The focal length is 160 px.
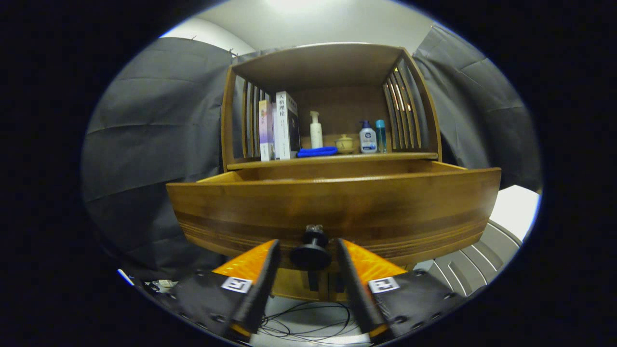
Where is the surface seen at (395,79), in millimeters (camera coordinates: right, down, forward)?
(294, -411, 391)

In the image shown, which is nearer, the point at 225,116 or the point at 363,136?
the point at 225,116

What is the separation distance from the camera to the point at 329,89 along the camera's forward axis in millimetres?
619

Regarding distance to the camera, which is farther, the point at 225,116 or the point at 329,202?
the point at 225,116

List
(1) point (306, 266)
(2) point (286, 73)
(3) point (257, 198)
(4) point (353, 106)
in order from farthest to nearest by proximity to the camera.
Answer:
(4) point (353, 106), (2) point (286, 73), (3) point (257, 198), (1) point (306, 266)

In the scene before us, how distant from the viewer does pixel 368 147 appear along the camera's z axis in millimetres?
545

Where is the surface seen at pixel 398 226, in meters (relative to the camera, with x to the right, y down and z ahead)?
(0.092, 0.057, 0.144)

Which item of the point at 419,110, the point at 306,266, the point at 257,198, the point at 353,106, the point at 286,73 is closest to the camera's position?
the point at 306,266

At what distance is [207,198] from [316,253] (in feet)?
0.515

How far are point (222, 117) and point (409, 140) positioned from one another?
578mm

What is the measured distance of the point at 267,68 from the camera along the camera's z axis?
39.7 cm

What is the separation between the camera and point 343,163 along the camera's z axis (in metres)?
0.346

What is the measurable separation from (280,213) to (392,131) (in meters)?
0.617

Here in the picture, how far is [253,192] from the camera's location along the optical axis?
0.158 metres

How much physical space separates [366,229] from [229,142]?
42.3 centimetres

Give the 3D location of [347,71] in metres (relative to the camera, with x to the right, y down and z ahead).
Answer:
(0.131, -0.476, 0.454)

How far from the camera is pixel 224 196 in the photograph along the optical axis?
167 mm

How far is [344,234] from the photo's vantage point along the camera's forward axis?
156 mm

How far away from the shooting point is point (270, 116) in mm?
496

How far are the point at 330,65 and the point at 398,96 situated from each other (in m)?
0.272

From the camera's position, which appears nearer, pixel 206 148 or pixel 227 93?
pixel 227 93

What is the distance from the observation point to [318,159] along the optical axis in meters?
0.338

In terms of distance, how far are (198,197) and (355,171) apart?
0.311 meters
